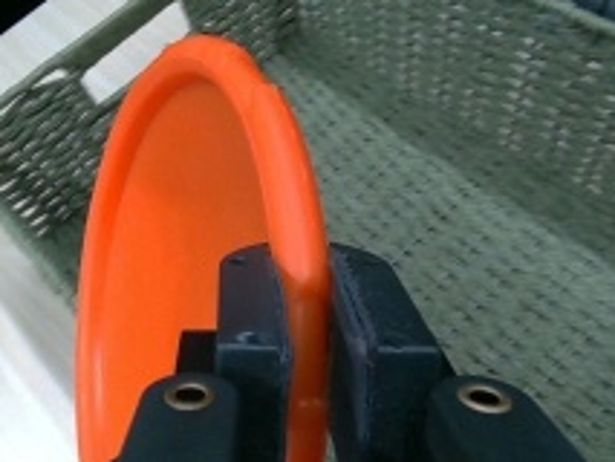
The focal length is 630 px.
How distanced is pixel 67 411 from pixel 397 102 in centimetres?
29.5

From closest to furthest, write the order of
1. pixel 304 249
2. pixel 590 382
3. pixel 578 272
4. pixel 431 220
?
pixel 304 249 → pixel 590 382 → pixel 578 272 → pixel 431 220

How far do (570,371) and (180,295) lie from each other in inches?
9.01

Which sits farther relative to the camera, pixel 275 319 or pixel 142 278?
pixel 142 278

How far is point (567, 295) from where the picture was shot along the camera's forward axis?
359 millimetres

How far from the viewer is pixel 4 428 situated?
14.31 inches

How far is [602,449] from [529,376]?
45 mm

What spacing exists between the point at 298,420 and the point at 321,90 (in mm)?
389

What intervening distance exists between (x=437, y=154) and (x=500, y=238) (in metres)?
0.070

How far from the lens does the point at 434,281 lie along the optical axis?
1.222ft

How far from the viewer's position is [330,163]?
424 mm

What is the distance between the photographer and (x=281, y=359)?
2.93 inches

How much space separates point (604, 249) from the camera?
369 millimetres

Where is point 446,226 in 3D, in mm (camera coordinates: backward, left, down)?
(-389, -82, -2)

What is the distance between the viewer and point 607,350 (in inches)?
13.41

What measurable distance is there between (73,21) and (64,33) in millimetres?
15

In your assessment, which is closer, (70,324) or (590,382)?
(590,382)

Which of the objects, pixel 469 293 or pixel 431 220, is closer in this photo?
pixel 469 293

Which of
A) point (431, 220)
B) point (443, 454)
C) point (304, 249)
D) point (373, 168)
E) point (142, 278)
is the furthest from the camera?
point (373, 168)

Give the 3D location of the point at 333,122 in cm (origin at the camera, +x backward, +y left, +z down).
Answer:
(-44.1, -1.7, -7.5)

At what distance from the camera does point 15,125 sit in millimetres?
350

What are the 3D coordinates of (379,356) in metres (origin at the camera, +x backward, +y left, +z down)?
(-0.073, -0.008, 0.014)

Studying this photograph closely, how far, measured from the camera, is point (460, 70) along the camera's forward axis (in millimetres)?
387
